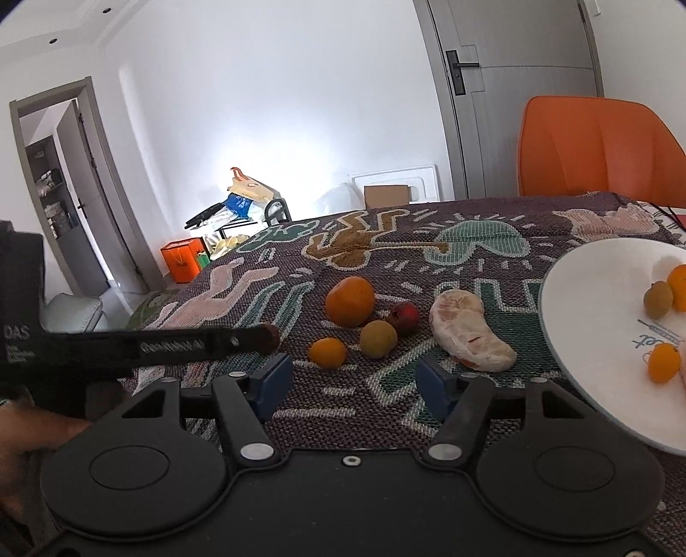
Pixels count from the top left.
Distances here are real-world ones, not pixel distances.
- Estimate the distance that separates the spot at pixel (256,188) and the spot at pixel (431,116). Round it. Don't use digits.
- Forty-two inches.
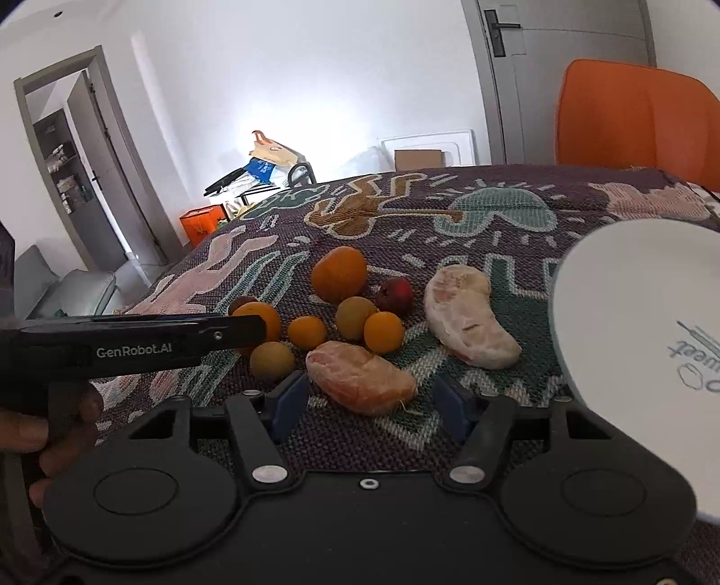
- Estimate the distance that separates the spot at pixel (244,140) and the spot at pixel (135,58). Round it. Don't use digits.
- Fifty-two inches.
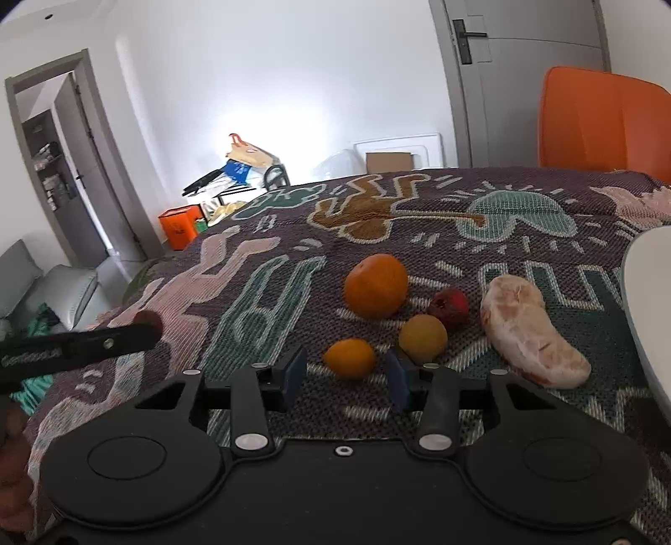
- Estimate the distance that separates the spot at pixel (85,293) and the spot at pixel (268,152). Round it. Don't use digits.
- Fifty-one inches.
